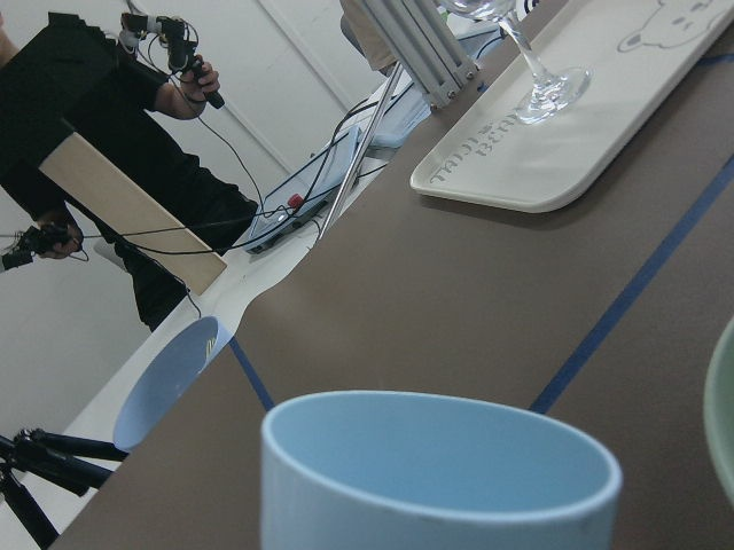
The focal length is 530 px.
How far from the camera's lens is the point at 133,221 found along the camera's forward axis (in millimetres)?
1079

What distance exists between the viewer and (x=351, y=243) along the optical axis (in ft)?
1.847

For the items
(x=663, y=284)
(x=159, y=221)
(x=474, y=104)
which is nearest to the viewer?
(x=663, y=284)

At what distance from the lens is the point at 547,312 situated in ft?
1.032

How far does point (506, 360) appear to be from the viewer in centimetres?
31.1

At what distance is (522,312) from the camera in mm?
328

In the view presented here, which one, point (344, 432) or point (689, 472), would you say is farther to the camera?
point (689, 472)

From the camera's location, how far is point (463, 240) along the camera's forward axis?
42.3 cm

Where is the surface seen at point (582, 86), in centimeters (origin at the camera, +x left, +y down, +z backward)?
(-18.0, -16.1, -44.8)

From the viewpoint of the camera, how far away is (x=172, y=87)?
1.481 meters

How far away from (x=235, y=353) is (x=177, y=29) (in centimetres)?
79.5

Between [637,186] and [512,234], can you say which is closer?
[637,186]

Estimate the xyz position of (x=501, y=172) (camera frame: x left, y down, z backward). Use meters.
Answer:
(-0.112, -0.089, -0.447)

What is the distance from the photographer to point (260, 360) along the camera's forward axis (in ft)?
1.723

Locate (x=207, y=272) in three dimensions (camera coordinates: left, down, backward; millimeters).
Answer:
(342, -13, -1137)

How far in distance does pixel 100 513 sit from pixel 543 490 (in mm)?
534

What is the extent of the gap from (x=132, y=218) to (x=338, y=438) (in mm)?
1038

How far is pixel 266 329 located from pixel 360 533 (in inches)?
18.62

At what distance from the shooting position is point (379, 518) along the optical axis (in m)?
0.097

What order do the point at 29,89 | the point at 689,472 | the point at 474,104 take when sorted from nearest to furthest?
the point at 689,472 < the point at 474,104 < the point at 29,89

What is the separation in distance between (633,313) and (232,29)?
2359mm

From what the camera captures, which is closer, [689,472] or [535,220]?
[689,472]

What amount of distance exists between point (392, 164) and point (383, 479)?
1.662 feet
